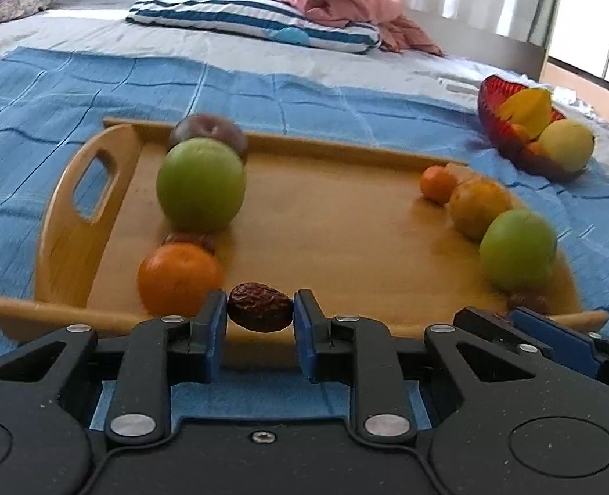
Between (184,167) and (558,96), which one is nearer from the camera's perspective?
(184,167)

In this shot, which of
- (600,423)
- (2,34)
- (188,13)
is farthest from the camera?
(188,13)

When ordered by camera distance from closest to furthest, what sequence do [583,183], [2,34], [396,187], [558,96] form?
1. [396,187]
2. [583,183]
3. [2,34]
4. [558,96]

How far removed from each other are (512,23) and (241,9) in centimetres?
131.6

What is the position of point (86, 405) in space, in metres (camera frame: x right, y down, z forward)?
(-0.044, 0.034, 0.078)

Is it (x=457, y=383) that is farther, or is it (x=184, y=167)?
(x=184, y=167)

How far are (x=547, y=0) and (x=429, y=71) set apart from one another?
1.08 m

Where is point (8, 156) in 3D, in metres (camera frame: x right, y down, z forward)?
(-0.257, -0.073, 0.308)

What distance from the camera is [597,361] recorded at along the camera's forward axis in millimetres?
144

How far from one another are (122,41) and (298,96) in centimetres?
48.2

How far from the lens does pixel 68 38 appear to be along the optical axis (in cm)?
76.4

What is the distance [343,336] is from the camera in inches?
4.21

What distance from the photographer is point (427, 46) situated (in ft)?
4.77

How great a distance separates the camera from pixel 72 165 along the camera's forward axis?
9.81 inches

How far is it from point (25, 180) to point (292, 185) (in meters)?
0.22

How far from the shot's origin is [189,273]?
19.7 centimetres

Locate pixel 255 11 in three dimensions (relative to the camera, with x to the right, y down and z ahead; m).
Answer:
(-0.123, -0.625, 1.030)

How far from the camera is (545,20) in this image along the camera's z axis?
1.55 metres

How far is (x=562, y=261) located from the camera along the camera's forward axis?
0.29 meters

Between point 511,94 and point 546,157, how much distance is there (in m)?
0.16

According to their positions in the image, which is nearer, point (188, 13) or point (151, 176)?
point (151, 176)

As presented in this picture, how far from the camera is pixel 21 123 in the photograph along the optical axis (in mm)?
355

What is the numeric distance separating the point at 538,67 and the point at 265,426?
81.84 inches
